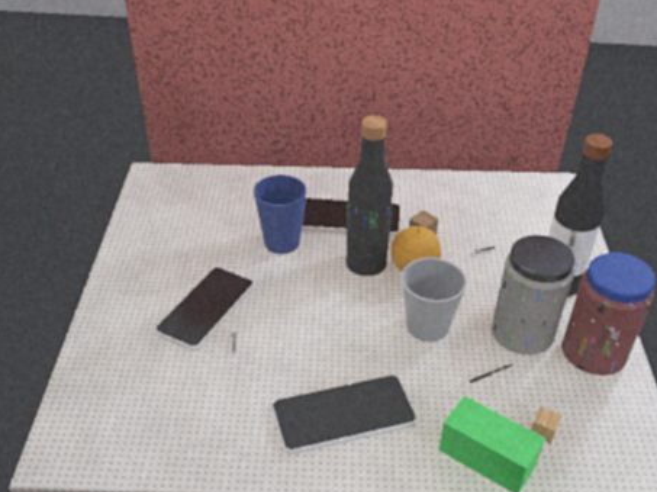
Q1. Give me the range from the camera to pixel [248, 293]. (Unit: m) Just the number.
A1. 1.065

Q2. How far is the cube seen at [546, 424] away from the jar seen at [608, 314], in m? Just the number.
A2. 0.145

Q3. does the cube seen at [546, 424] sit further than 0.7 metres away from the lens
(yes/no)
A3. Yes

